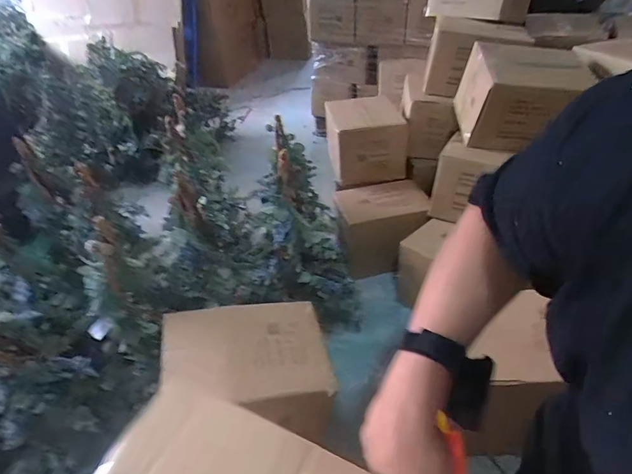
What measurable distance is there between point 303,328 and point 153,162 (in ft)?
5.148

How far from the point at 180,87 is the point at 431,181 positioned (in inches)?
66.80

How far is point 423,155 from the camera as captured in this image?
1614 mm

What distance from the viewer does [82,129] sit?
2.255 m

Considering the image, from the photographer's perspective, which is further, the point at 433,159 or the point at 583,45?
the point at 433,159

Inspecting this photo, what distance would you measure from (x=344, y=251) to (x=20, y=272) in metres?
0.959

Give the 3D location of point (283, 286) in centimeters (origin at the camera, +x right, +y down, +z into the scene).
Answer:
(-10.1, 15.5, 129.2)

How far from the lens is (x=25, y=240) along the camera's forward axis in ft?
4.752

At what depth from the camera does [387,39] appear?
1.972m

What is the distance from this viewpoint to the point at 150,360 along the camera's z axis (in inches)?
41.32

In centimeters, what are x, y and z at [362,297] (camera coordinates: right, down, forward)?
(16.7, 21.5, 144.0)

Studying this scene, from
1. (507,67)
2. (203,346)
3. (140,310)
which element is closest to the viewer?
(203,346)

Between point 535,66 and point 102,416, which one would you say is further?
point 535,66

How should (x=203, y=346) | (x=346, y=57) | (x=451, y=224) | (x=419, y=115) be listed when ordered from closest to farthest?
(x=203, y=346) → (x=451, y=224) → (x=419, y=115) → (x=346, y=57)

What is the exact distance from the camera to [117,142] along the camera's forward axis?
84.43 inches

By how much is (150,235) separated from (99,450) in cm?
60.5

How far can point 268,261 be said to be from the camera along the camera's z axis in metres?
1.284

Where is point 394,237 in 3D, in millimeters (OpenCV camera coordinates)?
(288, 3, 1479)

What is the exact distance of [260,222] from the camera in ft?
3.882

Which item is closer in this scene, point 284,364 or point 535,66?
point 284,364

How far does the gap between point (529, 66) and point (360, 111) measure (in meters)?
0.575

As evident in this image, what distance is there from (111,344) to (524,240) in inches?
41.48

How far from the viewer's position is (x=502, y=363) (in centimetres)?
84.7
